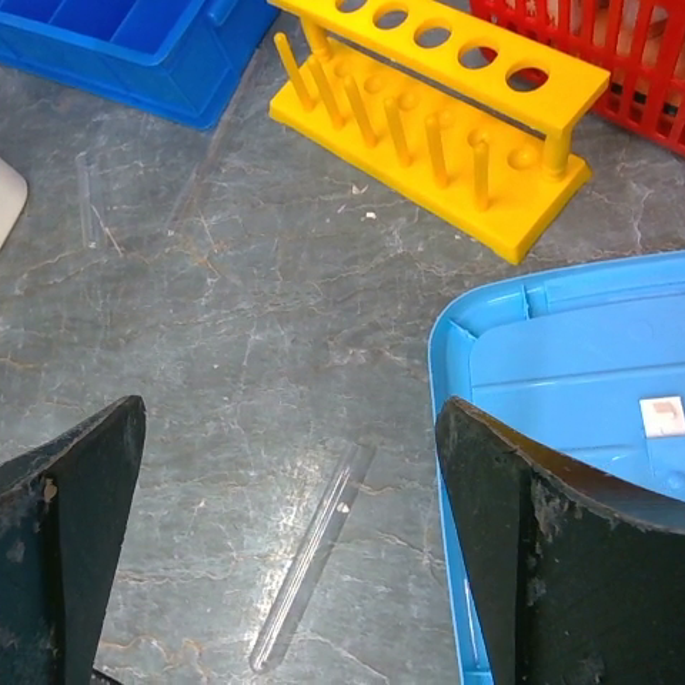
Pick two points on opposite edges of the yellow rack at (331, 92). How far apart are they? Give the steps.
Physical size ≈ 22.1 cm
Opposite edges: (279, 50), (587, 178)
Size in pixels = √((587 − 279)² + (178 − 50)²) = 334 px
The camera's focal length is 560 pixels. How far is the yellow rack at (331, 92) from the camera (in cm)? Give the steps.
Depth = focal length × physical size ÷ size in pixels = 560 × 22.1 ÷ 334 = 37.1 cm
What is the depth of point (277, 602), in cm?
34.5
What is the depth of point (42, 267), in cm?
49.3
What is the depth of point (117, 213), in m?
0.482
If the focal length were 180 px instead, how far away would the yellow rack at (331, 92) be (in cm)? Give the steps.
Depth = focal length × physical size ÷ size in pixels = 180 × 22.1 ÷ 334 = 11.9 cm
